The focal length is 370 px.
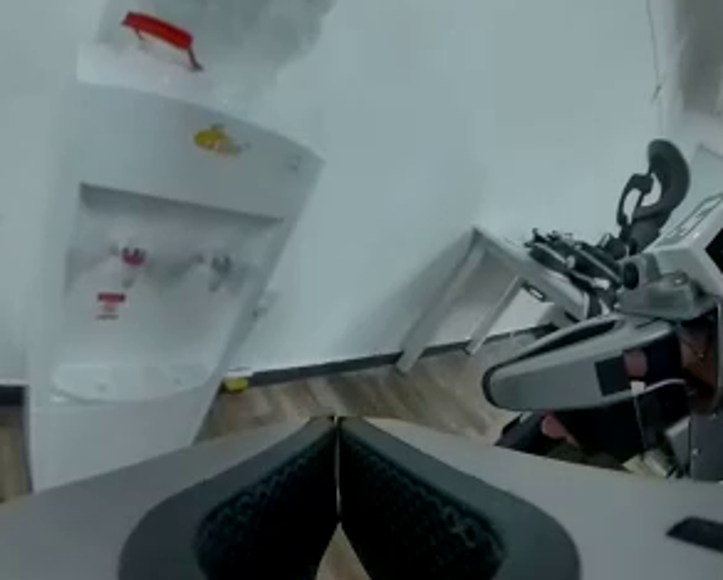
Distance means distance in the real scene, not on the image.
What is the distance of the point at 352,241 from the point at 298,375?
1.841 feet

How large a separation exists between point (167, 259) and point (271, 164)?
0.563 feet

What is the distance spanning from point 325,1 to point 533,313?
2.627m

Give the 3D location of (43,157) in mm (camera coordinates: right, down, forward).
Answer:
(-515, -199, 458)

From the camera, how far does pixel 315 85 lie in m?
0.683

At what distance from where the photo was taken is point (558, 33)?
1.049 m

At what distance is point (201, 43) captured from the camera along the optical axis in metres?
0.326

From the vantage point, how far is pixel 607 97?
1.560 meters

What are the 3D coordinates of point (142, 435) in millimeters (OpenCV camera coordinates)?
(-367, 259, 571)

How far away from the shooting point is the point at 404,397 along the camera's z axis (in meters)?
1.647

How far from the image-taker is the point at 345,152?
844 millimetres

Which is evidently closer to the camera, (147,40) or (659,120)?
(147,40)

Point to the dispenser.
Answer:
(164, 288)

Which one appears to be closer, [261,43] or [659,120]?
[261,43]

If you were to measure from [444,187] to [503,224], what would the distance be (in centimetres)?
56.2

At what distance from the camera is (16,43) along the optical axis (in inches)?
13.13

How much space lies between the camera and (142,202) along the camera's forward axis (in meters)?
0.342

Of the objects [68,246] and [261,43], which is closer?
[68,246]
